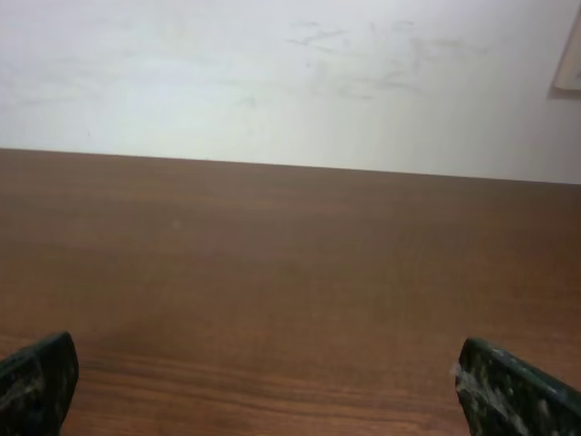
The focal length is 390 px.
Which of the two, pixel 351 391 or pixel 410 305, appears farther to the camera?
pixel 410 305

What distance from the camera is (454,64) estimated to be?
54.3 cm

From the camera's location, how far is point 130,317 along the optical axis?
1.075 feet

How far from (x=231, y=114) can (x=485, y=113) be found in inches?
14.50

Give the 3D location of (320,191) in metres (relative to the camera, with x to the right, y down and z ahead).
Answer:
(0.041, -0.037, 0.556)

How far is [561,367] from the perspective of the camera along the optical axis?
1.032ft

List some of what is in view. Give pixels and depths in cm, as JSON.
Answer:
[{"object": "pale wall", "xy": [248, 73], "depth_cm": 55.9}]

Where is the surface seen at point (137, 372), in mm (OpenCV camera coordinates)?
(-112, 113, 282)

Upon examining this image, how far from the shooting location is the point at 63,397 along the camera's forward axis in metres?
0.085

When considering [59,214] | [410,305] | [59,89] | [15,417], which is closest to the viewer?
[15,417]

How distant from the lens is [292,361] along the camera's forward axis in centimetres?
30.0

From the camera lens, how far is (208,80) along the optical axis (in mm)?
566

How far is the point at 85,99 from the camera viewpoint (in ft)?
1.922

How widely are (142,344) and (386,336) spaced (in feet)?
0.650

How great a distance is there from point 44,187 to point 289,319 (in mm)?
407

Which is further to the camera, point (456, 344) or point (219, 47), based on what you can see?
point (219, 47)

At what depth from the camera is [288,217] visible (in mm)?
491

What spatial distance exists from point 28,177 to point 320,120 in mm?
433
